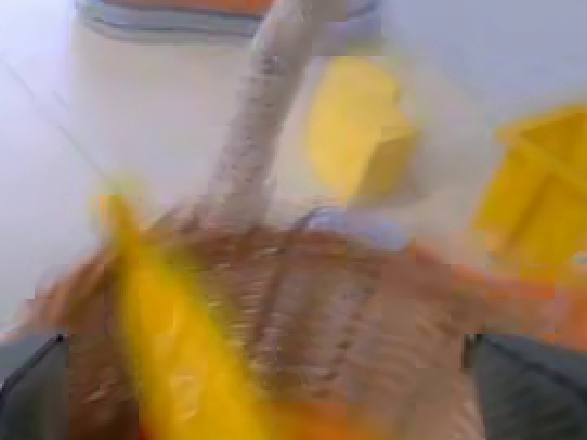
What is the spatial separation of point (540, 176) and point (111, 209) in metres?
0.312

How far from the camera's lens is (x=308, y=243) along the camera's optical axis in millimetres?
303

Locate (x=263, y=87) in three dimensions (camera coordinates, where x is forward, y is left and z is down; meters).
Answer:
(0.262, 0.010, -0.039)

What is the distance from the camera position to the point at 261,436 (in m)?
0.231

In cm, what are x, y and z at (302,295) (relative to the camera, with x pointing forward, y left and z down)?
(31.2, -0.3, 2.8)

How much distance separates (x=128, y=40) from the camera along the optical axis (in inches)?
26.99

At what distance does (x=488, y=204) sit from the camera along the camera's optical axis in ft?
1.787

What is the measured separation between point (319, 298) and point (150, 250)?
2.79 inches

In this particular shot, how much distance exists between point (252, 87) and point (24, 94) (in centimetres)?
34.4

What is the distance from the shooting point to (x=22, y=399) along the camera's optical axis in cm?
7.4

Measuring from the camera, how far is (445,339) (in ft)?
0.999

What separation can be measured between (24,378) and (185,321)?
176 millimetres

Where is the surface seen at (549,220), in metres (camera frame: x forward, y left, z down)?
(0.517, -0.147, 0.001)

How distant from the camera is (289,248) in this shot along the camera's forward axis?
0.992ft

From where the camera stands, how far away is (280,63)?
0.257 metres

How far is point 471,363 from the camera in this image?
0.105m

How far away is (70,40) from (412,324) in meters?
0.447
